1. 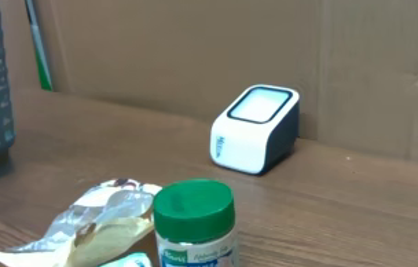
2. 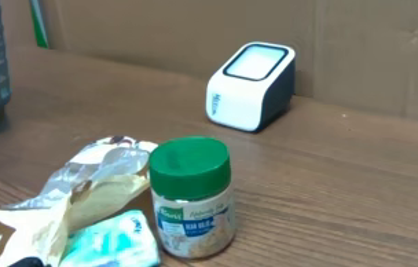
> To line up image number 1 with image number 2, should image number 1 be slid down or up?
up
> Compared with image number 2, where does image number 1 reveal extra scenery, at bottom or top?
top
